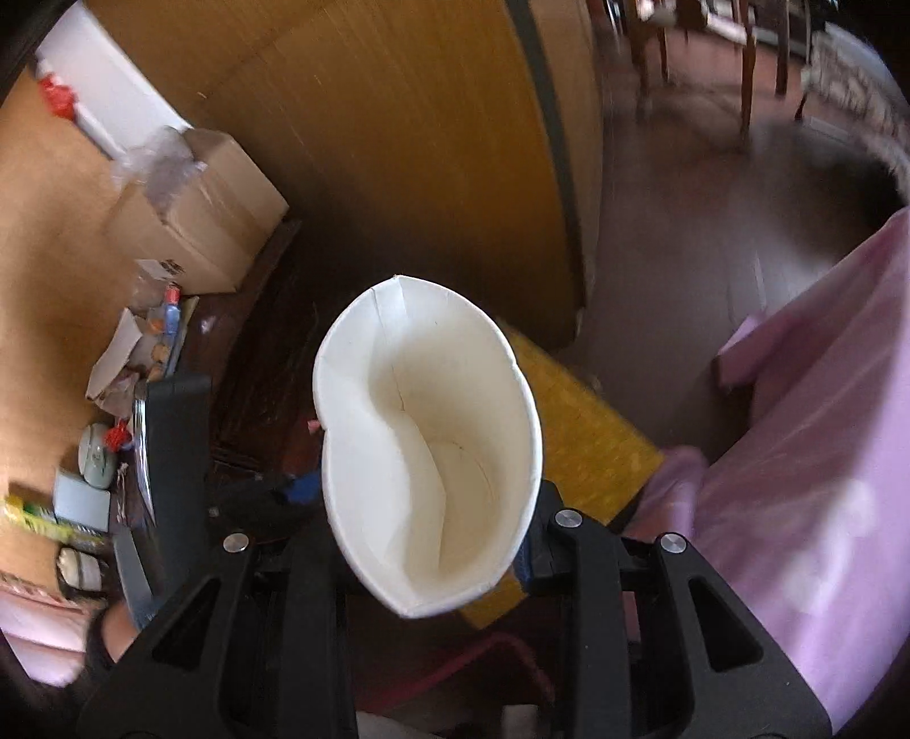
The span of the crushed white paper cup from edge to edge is 2.0 inches.
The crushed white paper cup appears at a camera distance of 4.4 inches.
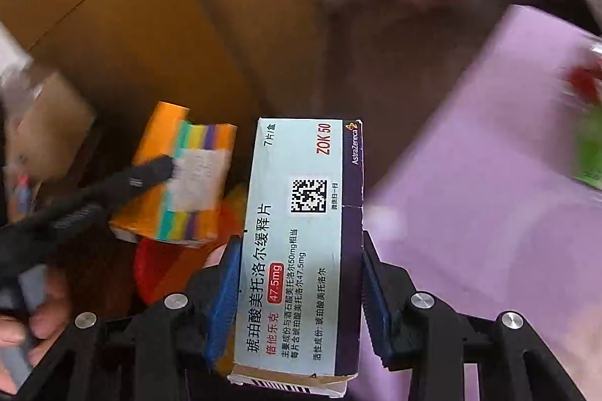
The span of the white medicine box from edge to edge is 1.7 inches.
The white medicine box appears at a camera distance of 4.1 inches.
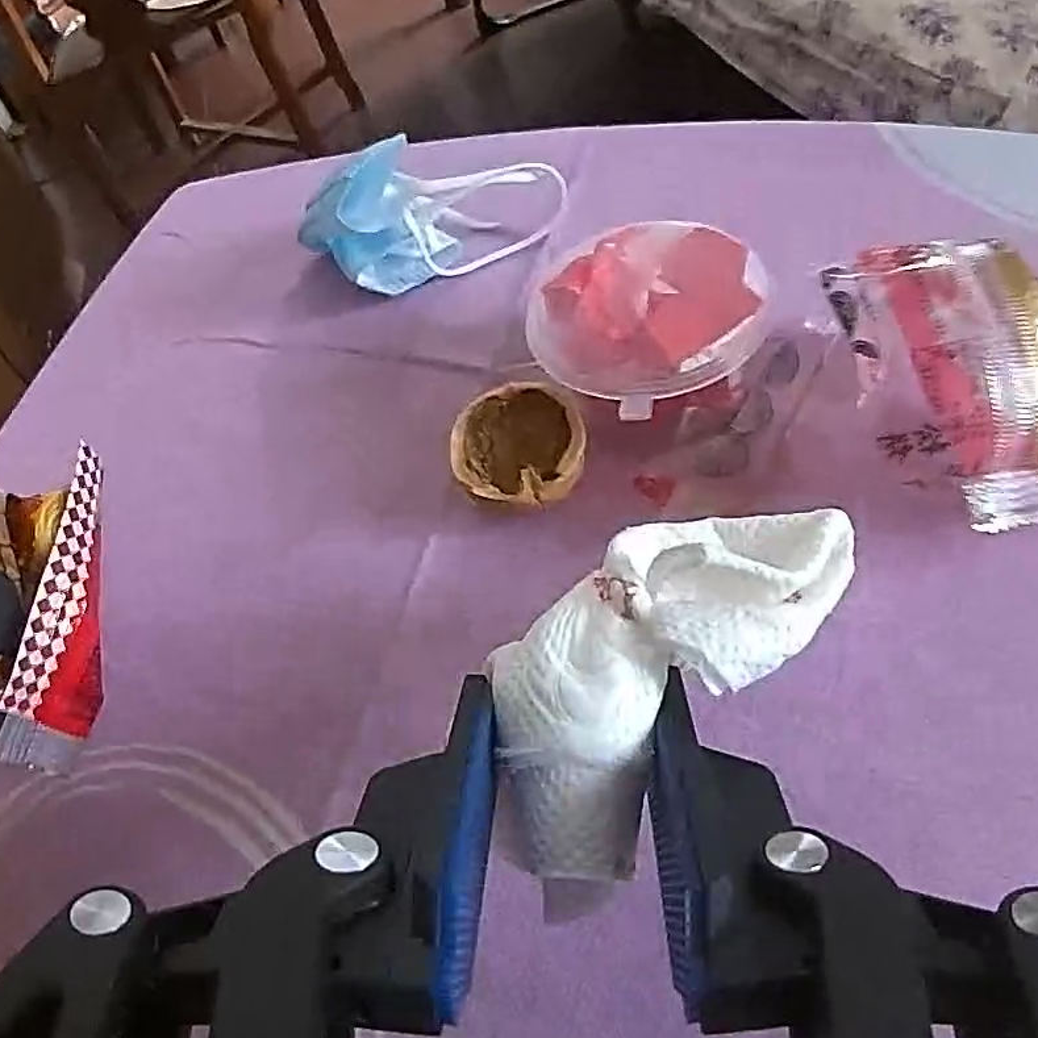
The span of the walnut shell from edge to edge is 1.3 inches.
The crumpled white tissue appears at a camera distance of 4.7 inches.
